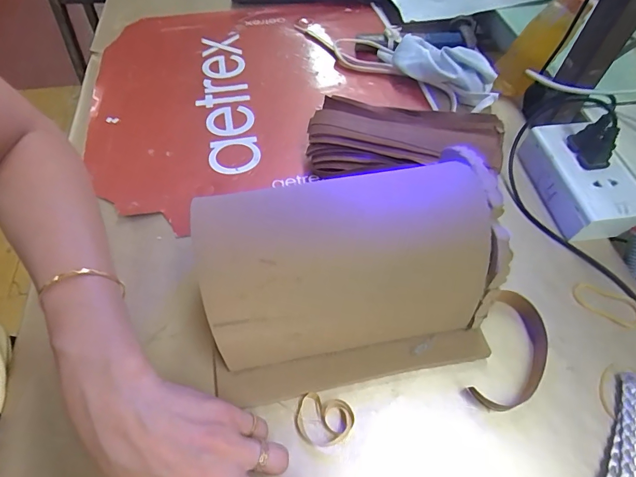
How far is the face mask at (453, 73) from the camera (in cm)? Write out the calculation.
Edge pixels: (400, 41), (498, 95)
Actual size: about 13.5 cm
Size in pixels = sqrt((498 - 400)^2 + (95 - 41)^2) = 112 px
Focal length: about 390 px
Distance from the camera = focal length * actual size / size in pixels = 390 * 13.5 / 112 = 47.0 cm
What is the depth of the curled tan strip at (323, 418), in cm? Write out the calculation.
Edge pixels: (294, 420), (354, 420)
Actual size: about 4.3 cm
Size in pixels = 354 - 294 = 60 px
Distance from the camera = focal length * actual size / size in pixels = 390 * 4.3 / 60 = 27.9 cm
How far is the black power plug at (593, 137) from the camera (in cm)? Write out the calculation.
Edge pixels: (568, 148), (617, 118)
Actual size: about 5.4 cm
Size in pixels = sqrt((617 - 568)^2 + (148 - 118)^2) = 57 px
Distance from the camera = focal length * actual size / size in pixels = 390 * 5.4 / 57 = 36.9 cm
